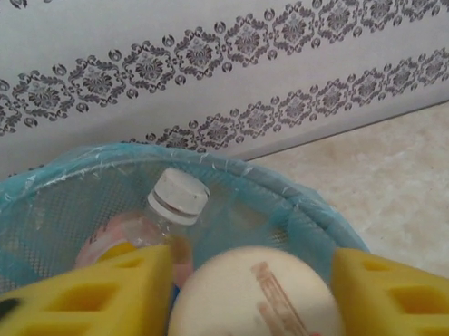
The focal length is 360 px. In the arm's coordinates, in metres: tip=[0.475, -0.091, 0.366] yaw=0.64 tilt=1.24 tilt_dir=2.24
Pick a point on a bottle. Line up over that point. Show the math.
Bottle: at (255, 304)
Going straight down, the gripper lands at: (251, 265)
Error right in the image ≈ 0.003 m
Error up in the image ≈ -0.015 m
Image right, in the arm's axes = (cos(yaw), sin(yaw)) = (cos(0.64), sin(0.64)) = (0.802, 0.597)
Image up, in the arm's axes = (-sin(yaw), cos(yaw)) = (-0.597, 0.802)
Move = error right × image right + error up × image up = 0.003 × (0.802, 0.597) + (-0.015) × (-0.597, 0.802) = (0.011, -0.010) m
New position = tip + move = (0.475, -0.091) + (0.011, -0.010) = (0.486, -0.101) m
Distance to move = √(0.011² + (-0.010)²) = 0.015 m
Lined up before moving (within 0.02 m)? 0.015 < 0.02, so yes
